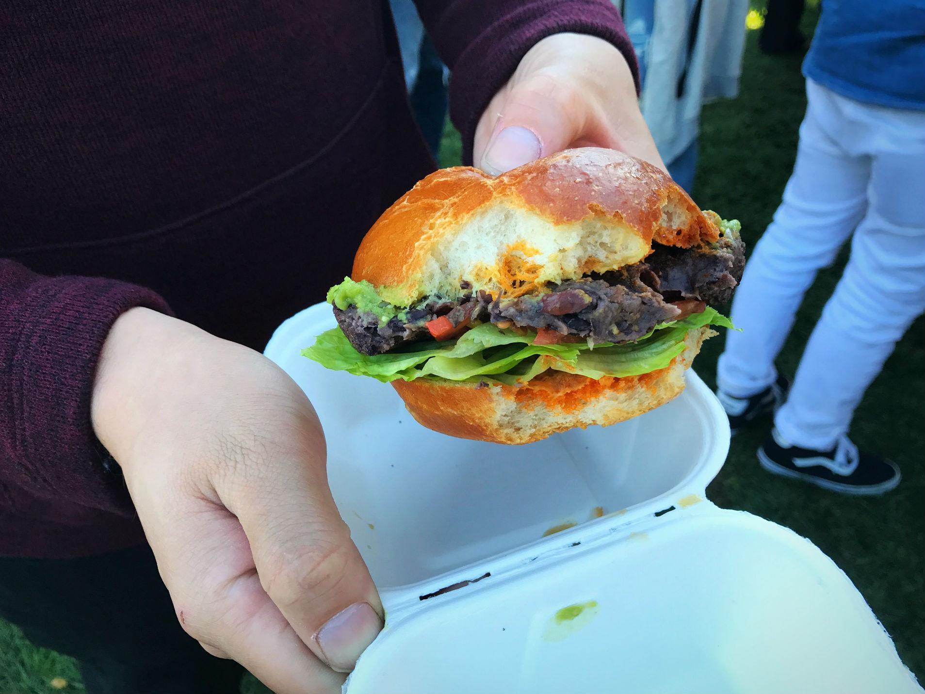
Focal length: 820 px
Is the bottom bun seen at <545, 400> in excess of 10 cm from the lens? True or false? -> true
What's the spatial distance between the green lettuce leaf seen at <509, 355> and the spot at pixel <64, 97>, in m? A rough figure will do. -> That's roughly 0.14 m.
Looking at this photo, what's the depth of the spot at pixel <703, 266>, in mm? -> 225 mm, roughly.
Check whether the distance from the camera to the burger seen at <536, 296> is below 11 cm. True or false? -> false
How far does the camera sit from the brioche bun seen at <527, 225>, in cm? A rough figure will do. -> Around 21 cm.
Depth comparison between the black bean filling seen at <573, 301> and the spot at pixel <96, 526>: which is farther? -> The spot at pixel <96, 526> is farther.
